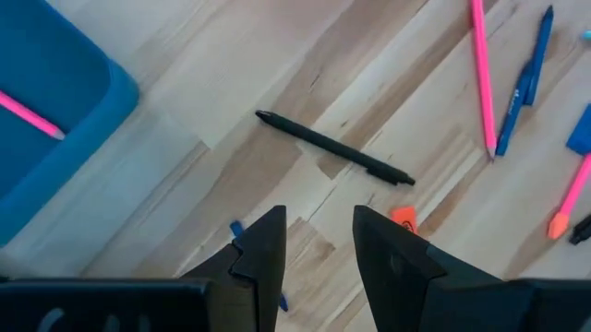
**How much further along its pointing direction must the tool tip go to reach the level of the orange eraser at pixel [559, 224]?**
Approximately 15.4 cm.

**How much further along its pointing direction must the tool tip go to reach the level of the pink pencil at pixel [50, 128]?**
Approximately 11.1 cm.

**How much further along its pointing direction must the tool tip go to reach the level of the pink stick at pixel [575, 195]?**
Approximately 16.4 cm.

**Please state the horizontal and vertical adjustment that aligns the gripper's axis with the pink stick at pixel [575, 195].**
25.8 cm right / 6.6 cm down.

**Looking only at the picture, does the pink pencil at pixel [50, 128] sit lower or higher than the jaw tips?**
Higher.

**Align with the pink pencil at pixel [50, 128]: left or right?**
left

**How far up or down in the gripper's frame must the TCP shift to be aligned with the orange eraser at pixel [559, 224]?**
9.2 cm down.

